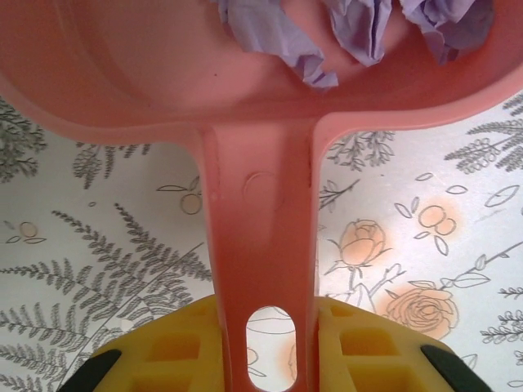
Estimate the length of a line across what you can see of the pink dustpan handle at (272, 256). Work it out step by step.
Actual size: about 2.3 cm
Edge pixels: (211, 260), (313, 255)
Apparent size = sqrt((313 - 211)^2 + (260 - 255)^2) = 102 px
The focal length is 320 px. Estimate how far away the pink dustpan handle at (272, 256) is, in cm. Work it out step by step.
Depth = focal length * actual size / apparent size = 320 * 2.3 / 102 = 7.2 cm
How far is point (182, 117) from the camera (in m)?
0.099
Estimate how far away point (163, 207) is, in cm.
12.3
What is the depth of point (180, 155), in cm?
11.6
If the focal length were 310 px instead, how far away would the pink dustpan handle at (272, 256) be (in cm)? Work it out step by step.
Depth = focal length * actual size / apparent size = 310 * 2.3 / 102 = 7.0 cm
